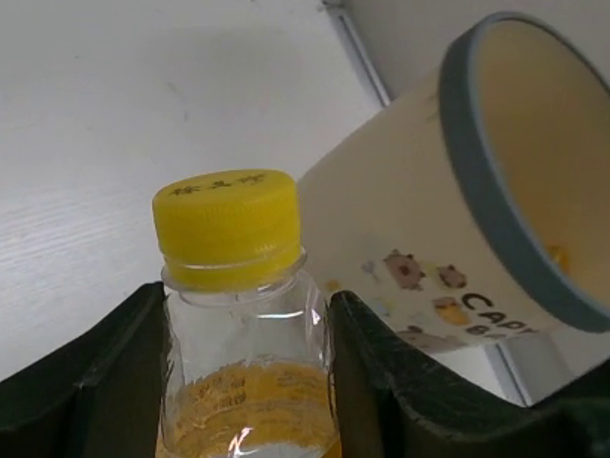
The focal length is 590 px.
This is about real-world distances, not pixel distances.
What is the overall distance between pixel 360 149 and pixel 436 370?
14.83 inches

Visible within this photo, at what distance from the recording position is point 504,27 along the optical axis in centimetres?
43.2

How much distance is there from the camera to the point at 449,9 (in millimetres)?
717

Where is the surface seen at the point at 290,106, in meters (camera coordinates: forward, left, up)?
(0.628, 0.017, 0.131)

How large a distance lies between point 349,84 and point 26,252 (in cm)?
43.3

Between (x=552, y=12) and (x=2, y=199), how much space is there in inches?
22.98

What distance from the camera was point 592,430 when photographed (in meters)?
0.036

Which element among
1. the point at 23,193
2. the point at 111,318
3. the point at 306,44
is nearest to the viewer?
the point at 111,318

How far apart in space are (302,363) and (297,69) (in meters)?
0.562

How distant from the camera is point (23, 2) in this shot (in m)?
0.478

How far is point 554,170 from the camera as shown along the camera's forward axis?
0.539 meters

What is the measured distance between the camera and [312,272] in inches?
19.52

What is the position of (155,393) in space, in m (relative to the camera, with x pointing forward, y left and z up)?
(0.124, 0.032, -0.036)

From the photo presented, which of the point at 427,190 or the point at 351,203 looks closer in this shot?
the point at 427,190

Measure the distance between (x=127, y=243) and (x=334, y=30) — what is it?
409 mm

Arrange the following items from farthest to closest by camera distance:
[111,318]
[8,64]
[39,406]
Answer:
[8,64], [111,318], [39,406]

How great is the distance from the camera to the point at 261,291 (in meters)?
0.135

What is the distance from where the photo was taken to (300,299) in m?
0.141

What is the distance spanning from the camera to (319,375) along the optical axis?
5.45 inches

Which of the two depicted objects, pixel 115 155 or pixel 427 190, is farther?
pixel 115 155

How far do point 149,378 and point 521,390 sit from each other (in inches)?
26.42

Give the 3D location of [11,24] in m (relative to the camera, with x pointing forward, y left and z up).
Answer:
(0.464, 0.240, 0.167)
